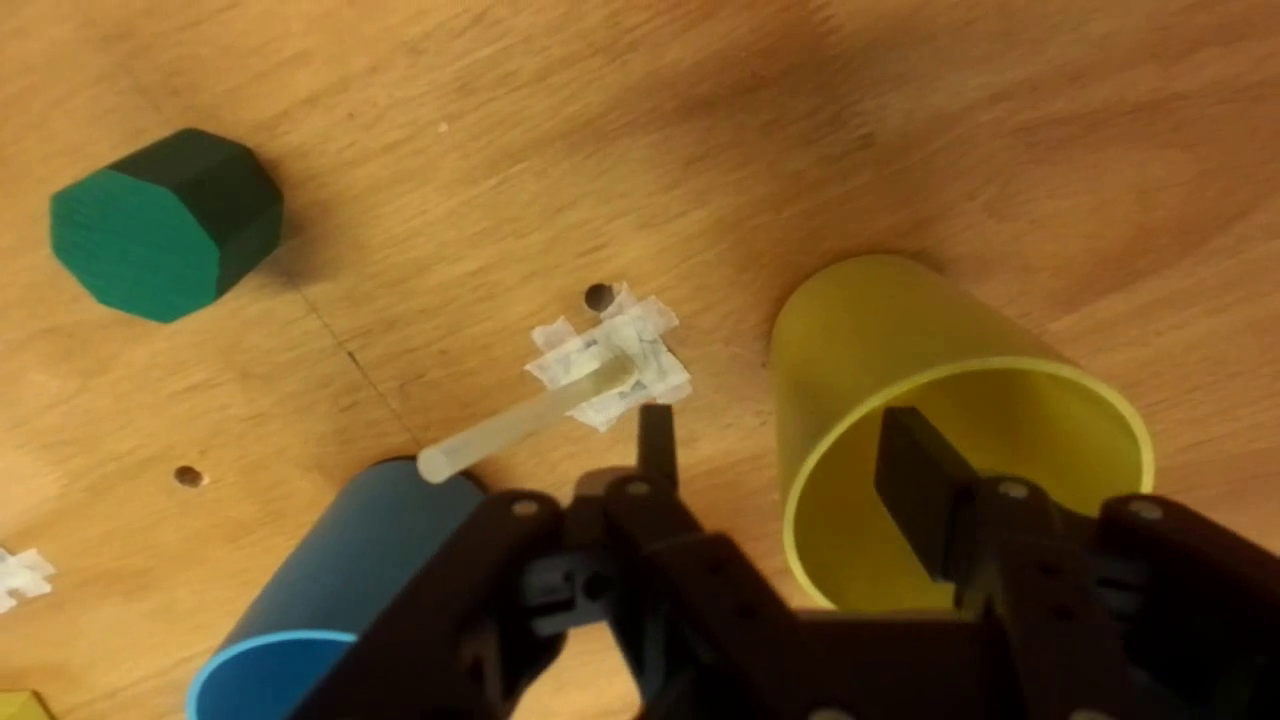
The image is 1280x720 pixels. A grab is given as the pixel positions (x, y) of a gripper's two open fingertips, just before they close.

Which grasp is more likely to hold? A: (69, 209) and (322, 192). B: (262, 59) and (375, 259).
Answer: A

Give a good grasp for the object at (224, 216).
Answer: [[109, 110], [276, 299]]

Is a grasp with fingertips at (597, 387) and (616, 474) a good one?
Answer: No

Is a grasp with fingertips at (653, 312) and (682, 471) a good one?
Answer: No

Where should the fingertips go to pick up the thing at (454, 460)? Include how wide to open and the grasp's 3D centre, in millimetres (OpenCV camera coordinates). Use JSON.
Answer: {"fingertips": [[468, 475], [564, 347]], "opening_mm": 45, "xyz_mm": [-31, 12, 174]}

